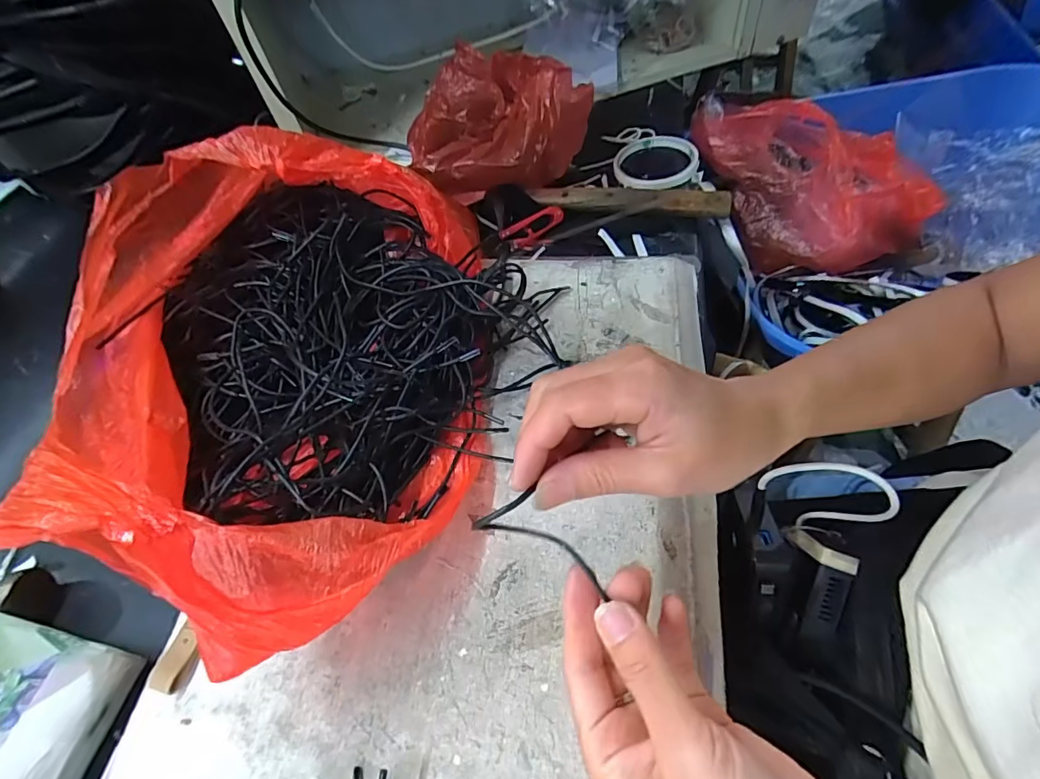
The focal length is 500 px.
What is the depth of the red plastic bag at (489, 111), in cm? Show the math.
Edge pixels: (408, 131), (587, 131)
Physical size ≈ 18.5 cm
Size in the image = 587 - 408 = 179 px
Distance = focal length * physical size / size in the image = 500 * 18.5 / 179 = 51.7 cm
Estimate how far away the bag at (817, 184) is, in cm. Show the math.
Edge pixels: (693, 116), (944, 203)
Physical size ≈ 34.4 cm
Size in the image = sqrt((944 - 693)^2 + (203 - 116)^2) = 266 px
Distance = focal length * physical size / size in the image = 500 * 34.4 / 266 = 64.7 cm
